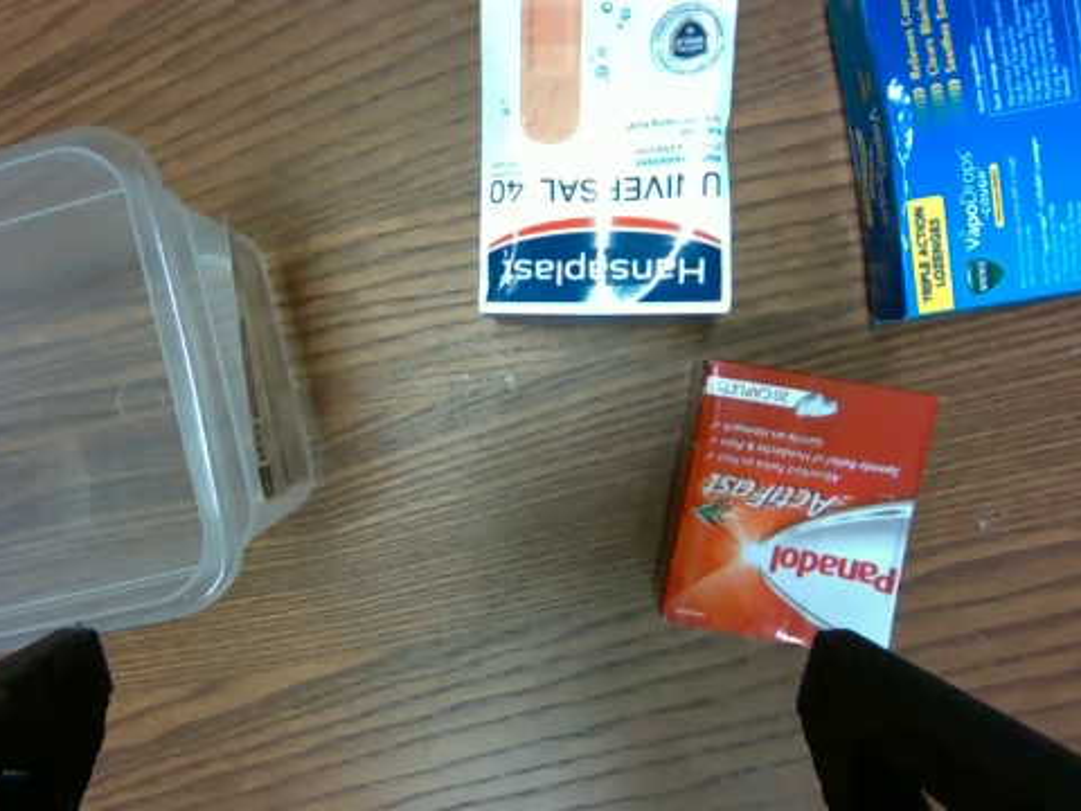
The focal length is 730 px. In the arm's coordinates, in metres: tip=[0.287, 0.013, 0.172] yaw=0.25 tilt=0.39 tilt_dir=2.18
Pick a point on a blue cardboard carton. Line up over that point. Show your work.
Blue cardboard carton: at (1003, 91)
Going straight down, the gripper lands at: (517, 465)
Error right in the image ≈ 0.144 m
Error up in the image ≈ 0.120 m
Image right, in the arm's axes = (cos(yaw), sin(yaw)) = (cos(0.25), sin(0.25)) = (0.969, 0.247)
Image up, in the arm's axes = (-sin(yaw), cos(yaw)) = (-0.247, 0.969)
Move = error right × image right + error up × image up = 0.144 × (0.969, 0.247) + 0.120 × (-0.247, 0.969) = (0.110, 0.152) m
New position = tip + move = (0.287, 0.013) + (0.110, 0.152) = (0.397, 0.165) m
Length of the move = √(0.110² + 0.152²) = 0.188 m
Lined up before the move (within 0.02 m)? 0.188 ≥ 0.02, so no
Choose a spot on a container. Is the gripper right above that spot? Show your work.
Container: at (23, 415)
Going straight down, the gripper lands at: (517, 465)
Error right in the image ≈ -0.211 m
Error up in the image ≈ 0.016 m
Image right, in the arm's axes = (cos(yaw), sin(yaw)) = (cos(0.25), sin(0.25)) = (0.969, 0.247)
Image up, in the arm's axes = (-sin(yaw), cos(yaw)) = (-0.247, 0.969)
Move = error right × image right + error up × image up = -0.211 × (0.969, 0.247) + 0.016 × (-0.247, 0.969) = (-0.208, -0.037) m
New position = tip + move = (0.287, 0.013) + (-0.208, -0.037) = (0.079, -0.024) m
Length of the move = √((-0.208)² + (-0.037)²) = 0.211 m
Lined up (within 0.02 m)? 0.211 ≥ 0.02, so no
